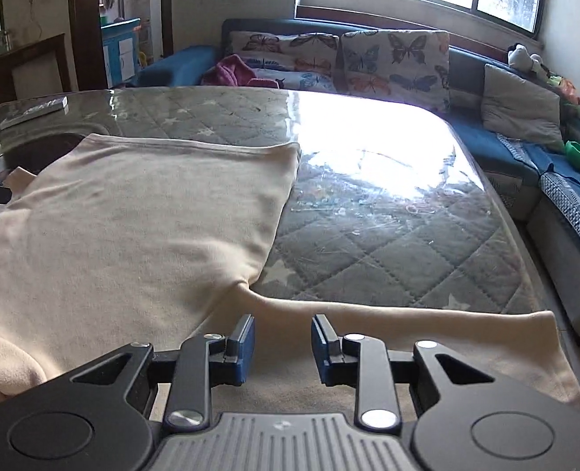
camera to the table seen at (393, 246) distance pls
Options: 15.6 centimetres | 25.2 centimetres | 40.6 centimetres
25.2 centimetres
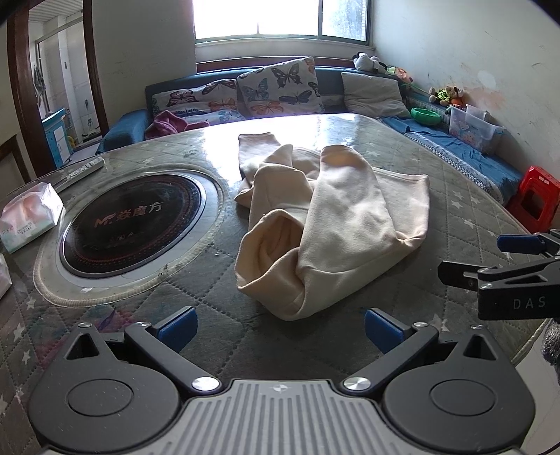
camera to the quilted table seen at (196, 300) distance pls
Options: 22.1 centimetres | 51.6 centimetres | 33.7 centimetres
22.1 centimetres
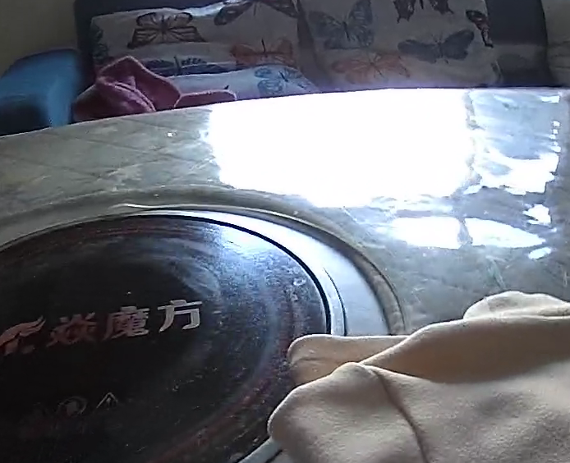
camera to the black round cooktop seen at (96, 357) distance pls
Options: 25.2 centimetres | 47.5 centimetres | 89.4 centimetres
25.2 centimetres
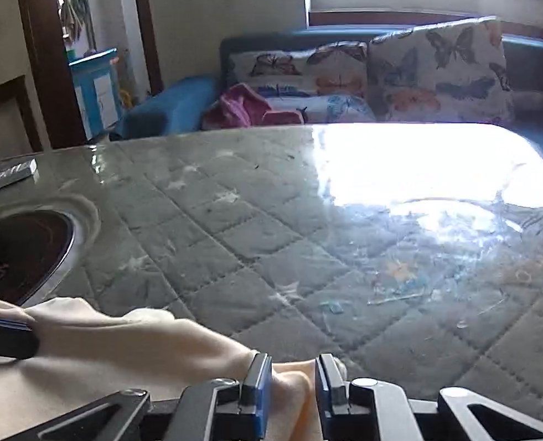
camera to the spot at (518, 119) distance pls
Options: 272.2 centimetres | 471.9 centimetres | 157.0 centimetres
157.0 centimetres
